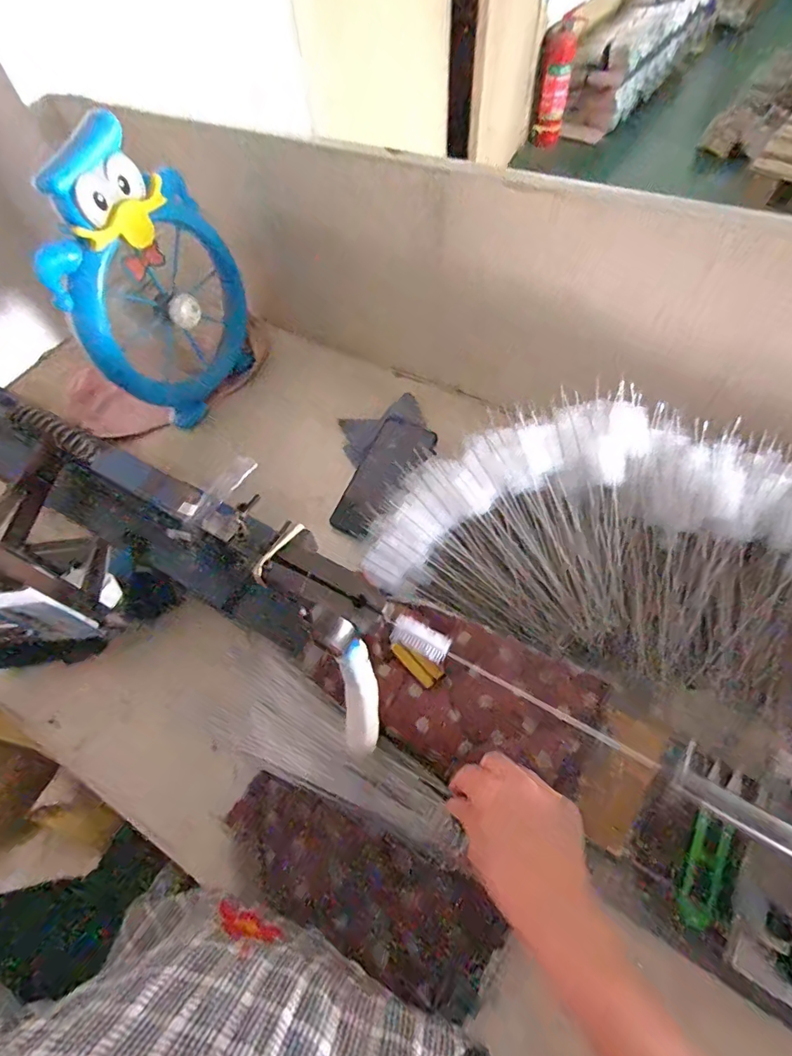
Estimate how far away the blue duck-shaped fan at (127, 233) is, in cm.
58.5
